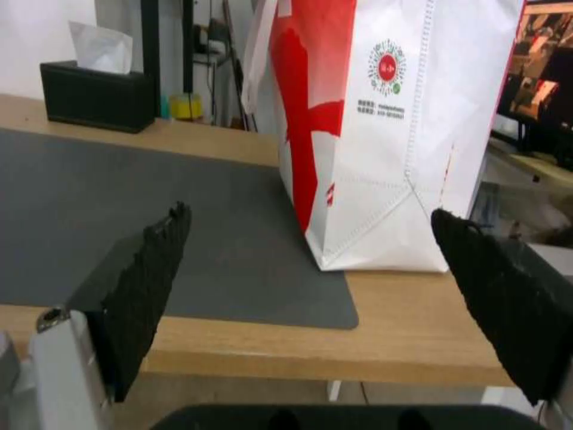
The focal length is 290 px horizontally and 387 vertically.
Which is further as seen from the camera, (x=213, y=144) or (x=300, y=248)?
(x=213, y=144)

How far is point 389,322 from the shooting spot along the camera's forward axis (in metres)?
0.332

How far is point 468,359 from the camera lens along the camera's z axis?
0.311m

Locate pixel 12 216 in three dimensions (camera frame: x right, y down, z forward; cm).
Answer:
(-36.4, 0.4, 37.9)

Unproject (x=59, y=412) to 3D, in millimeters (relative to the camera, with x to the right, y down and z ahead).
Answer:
(-43, 28, 54)

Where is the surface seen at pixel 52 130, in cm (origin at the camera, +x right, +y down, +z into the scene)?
(-50.2, -13.2, 61.3)

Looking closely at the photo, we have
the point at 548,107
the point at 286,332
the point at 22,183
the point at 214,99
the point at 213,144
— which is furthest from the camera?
the point at 214,99

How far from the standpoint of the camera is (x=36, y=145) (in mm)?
545

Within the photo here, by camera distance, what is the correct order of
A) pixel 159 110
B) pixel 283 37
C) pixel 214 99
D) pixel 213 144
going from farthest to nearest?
pixel 214 99
pixel 159 110
pixel 213 144
pixel 283 37

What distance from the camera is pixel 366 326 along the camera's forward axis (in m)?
0.323

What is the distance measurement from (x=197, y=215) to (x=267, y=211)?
113 mm

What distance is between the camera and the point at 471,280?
0.100 m

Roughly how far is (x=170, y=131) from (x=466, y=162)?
0.657 meters

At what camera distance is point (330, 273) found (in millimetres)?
378

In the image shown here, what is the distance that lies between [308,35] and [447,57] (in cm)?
15.7

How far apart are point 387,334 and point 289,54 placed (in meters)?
0.272

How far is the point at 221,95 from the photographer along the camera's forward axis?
235.7 centimetres

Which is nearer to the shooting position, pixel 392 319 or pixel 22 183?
pixel 392 319

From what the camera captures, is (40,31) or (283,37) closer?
(283,37)

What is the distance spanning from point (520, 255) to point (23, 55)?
3.426 ft

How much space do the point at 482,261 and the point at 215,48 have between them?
96.70 inches

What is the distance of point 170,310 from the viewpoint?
0.972 ft

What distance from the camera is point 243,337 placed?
286 mm
